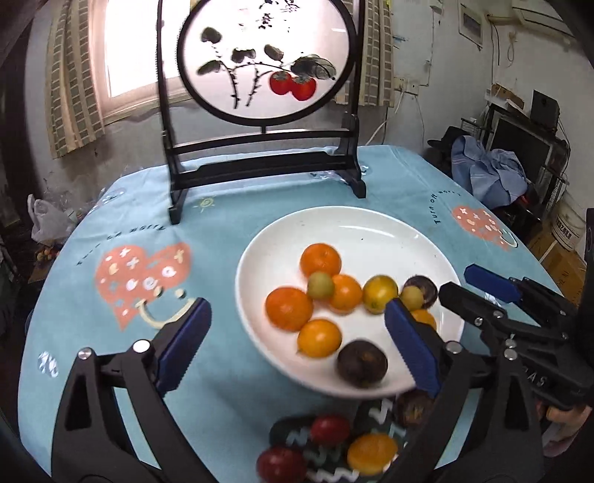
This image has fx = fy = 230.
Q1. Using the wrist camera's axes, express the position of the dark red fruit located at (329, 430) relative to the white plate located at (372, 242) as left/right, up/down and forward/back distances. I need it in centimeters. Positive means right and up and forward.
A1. [-8, -13, -19]

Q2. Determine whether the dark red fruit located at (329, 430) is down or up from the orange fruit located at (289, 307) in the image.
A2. down

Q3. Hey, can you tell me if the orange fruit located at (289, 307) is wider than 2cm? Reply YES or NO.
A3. YES

